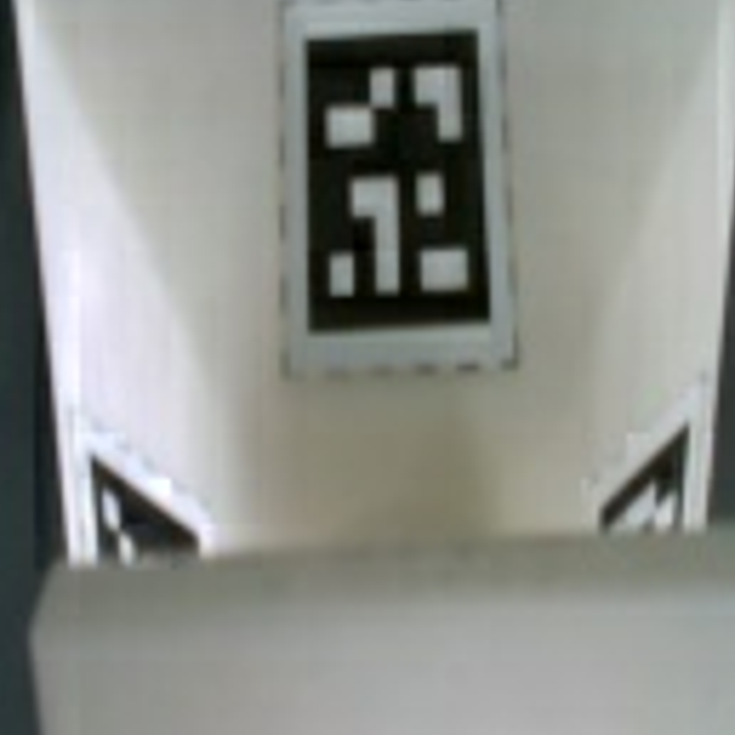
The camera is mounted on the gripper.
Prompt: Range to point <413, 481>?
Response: 10.8 cm

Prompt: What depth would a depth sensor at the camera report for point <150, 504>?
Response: 11.1 cm

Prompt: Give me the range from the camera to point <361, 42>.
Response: 10.7 cm

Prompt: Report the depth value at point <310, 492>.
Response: 10.8 cm

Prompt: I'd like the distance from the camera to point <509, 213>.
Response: 10.8 cm

